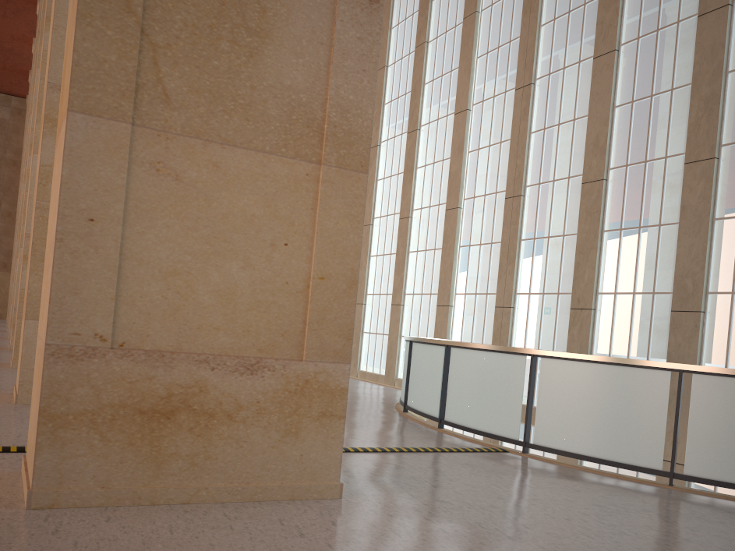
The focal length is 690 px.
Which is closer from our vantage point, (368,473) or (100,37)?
(100,37)

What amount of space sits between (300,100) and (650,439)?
6929 millimetres

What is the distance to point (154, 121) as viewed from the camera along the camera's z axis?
656cm

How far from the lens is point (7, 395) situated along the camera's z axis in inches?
498

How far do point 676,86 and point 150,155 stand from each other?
1486cm

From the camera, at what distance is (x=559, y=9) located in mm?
21546

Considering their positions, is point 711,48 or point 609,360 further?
point 711,48

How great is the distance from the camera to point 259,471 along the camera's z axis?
6890 millimetres

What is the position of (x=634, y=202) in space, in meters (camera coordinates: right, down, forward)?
(6.85, -1.87, 17.98)

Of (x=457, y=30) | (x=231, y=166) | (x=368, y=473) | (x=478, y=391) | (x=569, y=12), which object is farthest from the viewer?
(x=457, y=30)

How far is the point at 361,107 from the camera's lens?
7552 millimetres

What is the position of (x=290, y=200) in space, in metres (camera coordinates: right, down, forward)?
(-0.80, -0.77, 7.17)

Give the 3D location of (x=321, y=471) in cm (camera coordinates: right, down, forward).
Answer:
(-49, 209, 721)

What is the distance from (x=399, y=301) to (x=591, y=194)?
10.2m

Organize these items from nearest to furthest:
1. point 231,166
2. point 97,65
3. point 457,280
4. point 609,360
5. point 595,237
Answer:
point 97,65
point 231,166
point 609,360
point 595,237
point 457,280

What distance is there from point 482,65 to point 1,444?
2073 centimetres

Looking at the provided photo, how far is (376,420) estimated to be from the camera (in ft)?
45.9

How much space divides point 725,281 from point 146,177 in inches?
529

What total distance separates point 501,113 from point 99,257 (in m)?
19.2

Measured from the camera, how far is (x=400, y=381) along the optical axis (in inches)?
1056

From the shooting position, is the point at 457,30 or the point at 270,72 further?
the point at 457,30

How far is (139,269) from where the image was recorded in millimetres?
6441

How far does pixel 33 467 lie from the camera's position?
5929mm
